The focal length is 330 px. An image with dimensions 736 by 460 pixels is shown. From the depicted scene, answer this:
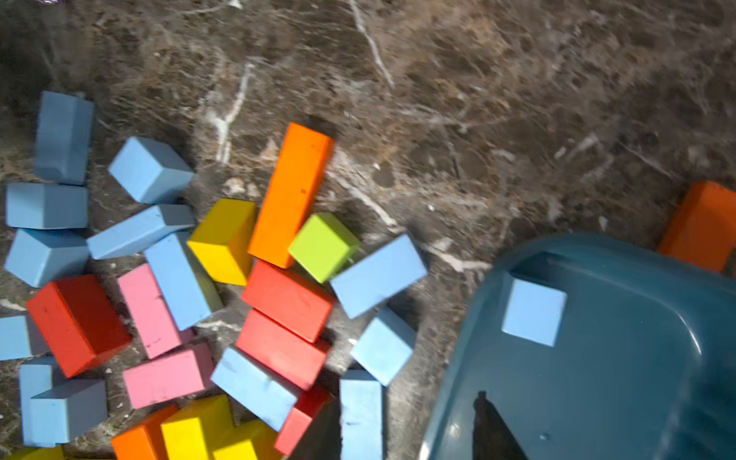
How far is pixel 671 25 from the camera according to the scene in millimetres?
187

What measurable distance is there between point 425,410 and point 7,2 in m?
0.44

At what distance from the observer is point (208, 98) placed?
0.848 feet

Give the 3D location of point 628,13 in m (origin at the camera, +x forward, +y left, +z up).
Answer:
(0.192, -0.164, 0.127)

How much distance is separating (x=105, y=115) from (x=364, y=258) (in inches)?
8.97

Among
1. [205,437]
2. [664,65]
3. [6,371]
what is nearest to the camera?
[664,65]

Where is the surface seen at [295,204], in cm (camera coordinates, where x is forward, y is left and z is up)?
(23.1, 4.7, 1.6)

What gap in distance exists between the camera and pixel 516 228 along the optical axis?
0.21 m

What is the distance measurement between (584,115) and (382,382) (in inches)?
8.01

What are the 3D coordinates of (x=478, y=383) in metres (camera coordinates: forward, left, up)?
(0.218, -0.075, -0.096)

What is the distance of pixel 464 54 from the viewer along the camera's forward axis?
0.22m

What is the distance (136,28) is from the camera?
0.27 m

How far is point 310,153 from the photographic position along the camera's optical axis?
22.7cm

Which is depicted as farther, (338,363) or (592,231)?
(338,363)

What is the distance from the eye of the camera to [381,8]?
8.93 inches

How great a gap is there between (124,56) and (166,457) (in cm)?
27.6

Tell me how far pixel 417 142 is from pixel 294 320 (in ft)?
0.46

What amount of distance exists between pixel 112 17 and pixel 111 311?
21.0 centimetres

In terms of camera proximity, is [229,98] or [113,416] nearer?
[229,98]

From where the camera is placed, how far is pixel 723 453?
0.557 feet

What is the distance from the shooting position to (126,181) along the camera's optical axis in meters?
0.24

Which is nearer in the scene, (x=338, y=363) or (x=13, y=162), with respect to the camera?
(x=338, y=363)

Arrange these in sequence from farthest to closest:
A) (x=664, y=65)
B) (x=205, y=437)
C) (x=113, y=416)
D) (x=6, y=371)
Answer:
(x=6, y=371) → (x=113, y=416) → (x=205, y=437) → (x=664, y=65)
